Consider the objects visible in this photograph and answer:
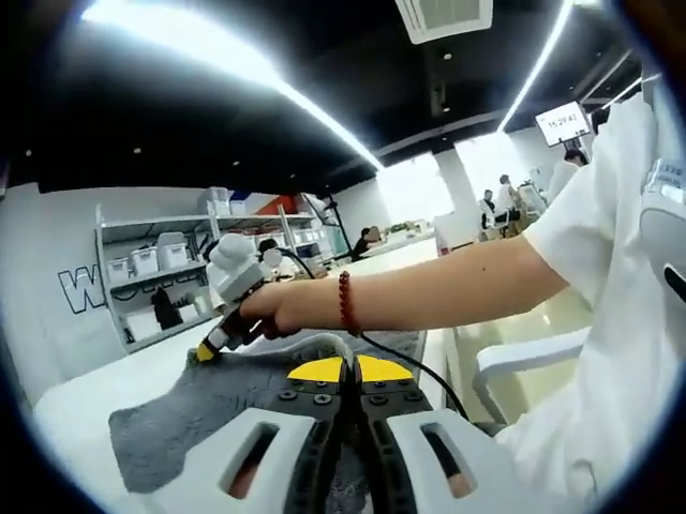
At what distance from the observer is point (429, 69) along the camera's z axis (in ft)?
6.88

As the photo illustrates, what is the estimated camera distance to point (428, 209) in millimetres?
5095

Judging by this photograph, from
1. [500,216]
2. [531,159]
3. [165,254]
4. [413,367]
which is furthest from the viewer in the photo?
[531,159]

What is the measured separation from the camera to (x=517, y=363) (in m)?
0.24

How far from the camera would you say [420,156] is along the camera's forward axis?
508.9 centimetres

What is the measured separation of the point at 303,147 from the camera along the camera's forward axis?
11.166 feet

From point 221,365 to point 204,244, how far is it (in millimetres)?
3217

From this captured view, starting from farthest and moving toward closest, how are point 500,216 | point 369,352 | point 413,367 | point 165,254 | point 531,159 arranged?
1. point 531,159
2. point 500,216
3. point 165,254
4. point 369,352
5. point 413,367

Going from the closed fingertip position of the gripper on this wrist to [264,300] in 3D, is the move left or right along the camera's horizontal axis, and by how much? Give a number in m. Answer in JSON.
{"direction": "left", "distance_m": 0.091}

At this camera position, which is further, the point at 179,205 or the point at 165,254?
the point at 179,205

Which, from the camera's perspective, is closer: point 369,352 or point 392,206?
point 369,352

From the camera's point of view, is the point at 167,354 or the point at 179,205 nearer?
the point at 167,354

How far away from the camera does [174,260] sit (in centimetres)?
182.3

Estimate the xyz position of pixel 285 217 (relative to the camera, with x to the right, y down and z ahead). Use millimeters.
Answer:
(-1070, -666, 3812)

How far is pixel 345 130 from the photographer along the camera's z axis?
9.897 feet

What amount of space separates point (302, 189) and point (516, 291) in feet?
16.64

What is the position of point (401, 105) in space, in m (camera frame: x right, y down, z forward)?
(0.862, -2.397, 2.957)

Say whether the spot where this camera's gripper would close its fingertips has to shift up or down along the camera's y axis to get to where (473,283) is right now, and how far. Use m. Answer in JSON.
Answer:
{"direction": "up", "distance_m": 0.026}

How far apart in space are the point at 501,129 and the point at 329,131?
14.797 feet

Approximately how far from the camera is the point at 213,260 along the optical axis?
245mm

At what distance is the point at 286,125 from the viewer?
2.69m

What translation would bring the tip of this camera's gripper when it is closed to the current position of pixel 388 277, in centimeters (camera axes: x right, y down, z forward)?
(4.2, -3.0, 8.9)

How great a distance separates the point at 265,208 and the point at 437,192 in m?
3.91

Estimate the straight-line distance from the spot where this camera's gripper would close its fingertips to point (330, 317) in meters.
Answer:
0.09

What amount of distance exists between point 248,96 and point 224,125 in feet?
1.63

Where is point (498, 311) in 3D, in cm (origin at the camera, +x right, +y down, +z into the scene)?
(14.2, 5.1, 17.3)

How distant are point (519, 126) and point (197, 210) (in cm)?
749.5
